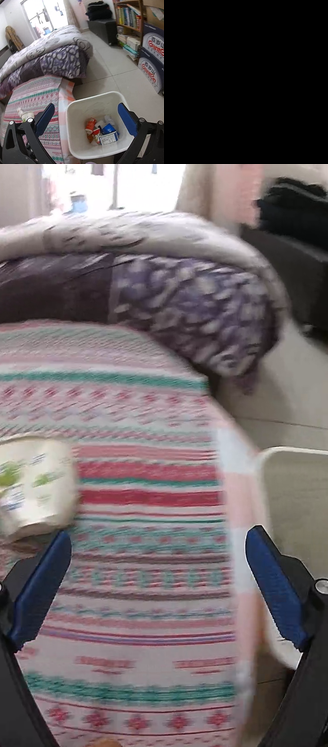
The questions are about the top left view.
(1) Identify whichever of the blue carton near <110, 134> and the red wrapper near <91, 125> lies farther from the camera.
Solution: red wrapper
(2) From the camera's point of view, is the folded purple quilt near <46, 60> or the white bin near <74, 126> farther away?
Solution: folded purple quilt
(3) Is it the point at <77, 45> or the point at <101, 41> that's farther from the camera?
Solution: point at <101, 41>
